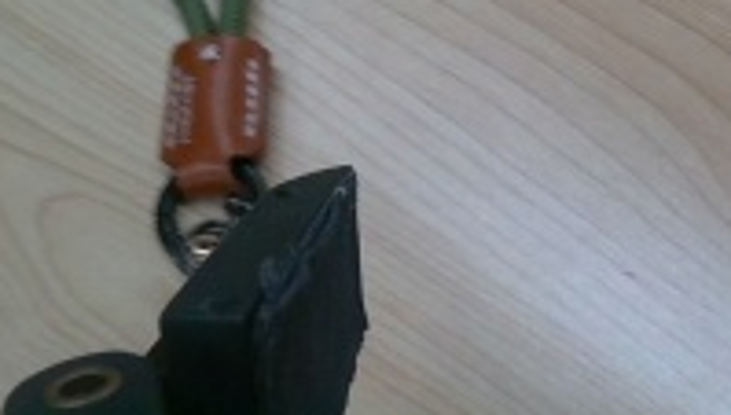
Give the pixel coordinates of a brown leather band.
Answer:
(214, 112)

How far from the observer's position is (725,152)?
0.186 metres

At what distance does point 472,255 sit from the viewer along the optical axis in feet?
0.622

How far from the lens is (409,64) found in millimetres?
210

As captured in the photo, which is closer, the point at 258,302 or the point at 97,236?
the point at 258,302

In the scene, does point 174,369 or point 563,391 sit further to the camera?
point 563,391

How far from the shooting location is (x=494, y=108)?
7.93 inches

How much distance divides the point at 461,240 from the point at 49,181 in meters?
0.104

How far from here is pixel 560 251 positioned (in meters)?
0.186

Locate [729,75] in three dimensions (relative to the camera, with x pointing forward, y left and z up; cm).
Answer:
(19.3, -9.4, 3.4)

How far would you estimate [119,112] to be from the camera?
220 mm

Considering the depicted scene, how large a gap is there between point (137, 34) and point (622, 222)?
0.452 feet

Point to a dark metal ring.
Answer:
(189, 222)

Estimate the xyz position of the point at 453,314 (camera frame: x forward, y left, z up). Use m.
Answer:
(0.186, -0.021, -0.025)

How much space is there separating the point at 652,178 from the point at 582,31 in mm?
45

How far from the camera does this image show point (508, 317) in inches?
7.21

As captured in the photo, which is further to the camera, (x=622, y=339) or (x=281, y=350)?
(x=622, y=339)

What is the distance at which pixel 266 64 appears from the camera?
0.684ft

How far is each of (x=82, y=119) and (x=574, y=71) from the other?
0.416 feet
